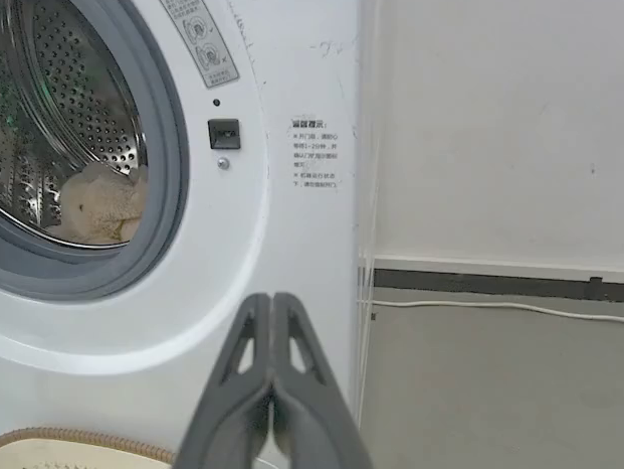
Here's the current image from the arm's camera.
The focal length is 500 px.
**Question:** Does the camera see the point at (x=538, y=306) at a greater distance than the bear located at (x=101, y=208)?
**Answer:** yes

**Question:** Distance to the point at (x=419, y=272) exceeds distance to the point at (x=91, y=237) by how much? [meters]
**Answer:** 0.376

**Question:** Checking: how far is the point at (x=493, y=311) from my camera right now? [meters]
**Answer:** 0.932

**Question:** Estimate how far from the lens the point at (x=360, y=141) is. [meters]
**Answer:** 0.329

**Question:** Is the distance from the camera to the point at (x=281, y=277) greater than the distance to the point at (x=474, y=71)?
**Answer:** no

**Question:** Roughly how far is the bear located at (x=101, y=208) from the point at (x=419, y=272) in the actual scene? [meters]
**Answer:** 0.612

